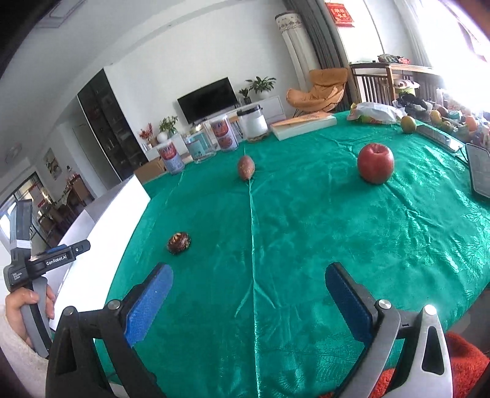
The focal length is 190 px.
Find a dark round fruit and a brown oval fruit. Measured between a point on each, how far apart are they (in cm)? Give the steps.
Dark round fruit: at (179, 242), depth ≈ 30.0 cm
Brown oval fruit: at (246, 166), depth ≈ 40.4 cm
Offset in the image plane ≈ 18.4 cm
Depth offset = 40.4 − 30.0 = 10.4 cm
Straight-line distance = √(offset in the image plane² + depth offset²) = √(18.4² + 10.4²) = 21.1 cm
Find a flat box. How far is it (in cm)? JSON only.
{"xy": [304, 123], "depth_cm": 53.1}
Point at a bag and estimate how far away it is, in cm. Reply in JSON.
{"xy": [375, 112], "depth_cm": 42.2}
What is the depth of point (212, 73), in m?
2.343
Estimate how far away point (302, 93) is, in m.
1.884
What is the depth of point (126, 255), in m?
0.359
